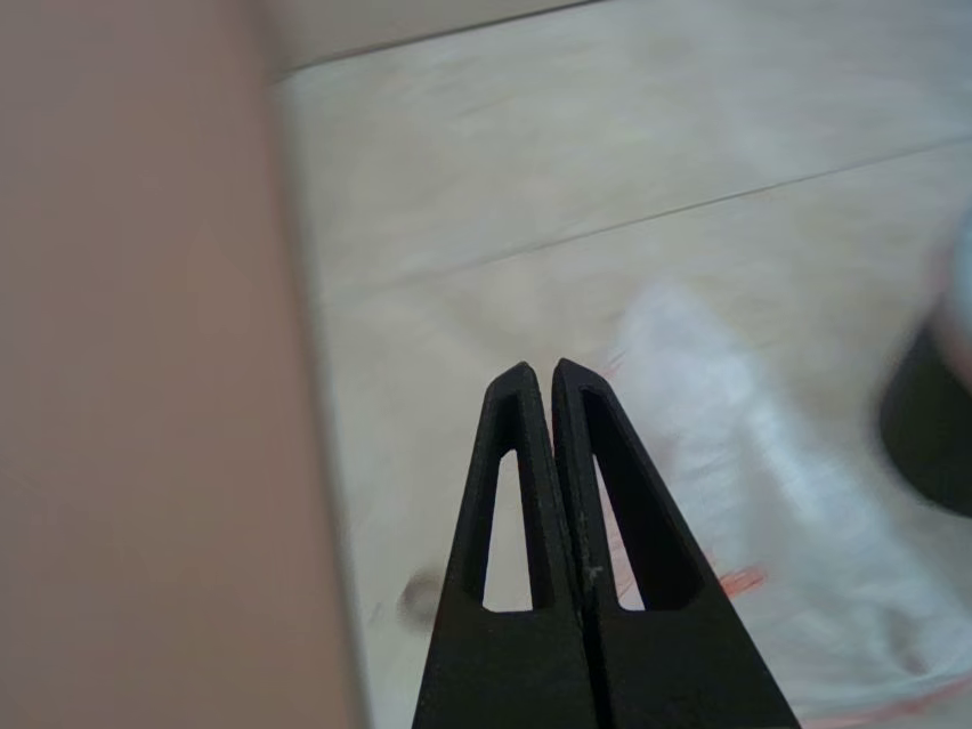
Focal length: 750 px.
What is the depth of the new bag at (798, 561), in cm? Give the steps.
True size ~ 40.4 cm
Endpoints: (614, 349), (923, 706)
Size in pixels = sqrt((923 - 614)**2 + (706 - 349)**2) = 472 px
Distance from the camera = focal length * true size / size in pixels = 750 * 40.4 / 472 = 64.2 cm
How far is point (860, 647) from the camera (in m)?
0.617
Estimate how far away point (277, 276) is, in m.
0.883
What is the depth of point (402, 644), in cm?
79.3
